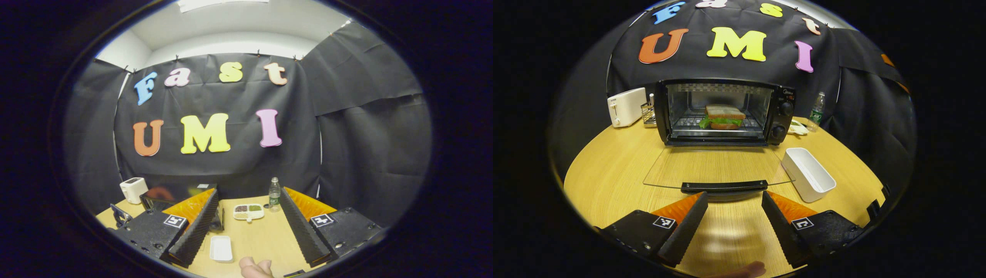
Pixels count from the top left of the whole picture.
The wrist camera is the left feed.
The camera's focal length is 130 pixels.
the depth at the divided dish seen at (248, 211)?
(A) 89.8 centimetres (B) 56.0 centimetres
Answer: (B)
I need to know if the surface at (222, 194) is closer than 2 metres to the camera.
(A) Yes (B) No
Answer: (A)
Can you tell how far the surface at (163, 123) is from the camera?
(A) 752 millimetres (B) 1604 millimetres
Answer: (A)
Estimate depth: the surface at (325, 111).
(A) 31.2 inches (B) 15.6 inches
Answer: (A)
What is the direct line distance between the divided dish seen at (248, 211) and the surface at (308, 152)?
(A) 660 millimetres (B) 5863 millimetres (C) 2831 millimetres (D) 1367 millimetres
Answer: (A)
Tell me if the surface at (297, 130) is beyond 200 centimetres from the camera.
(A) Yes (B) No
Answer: (B)
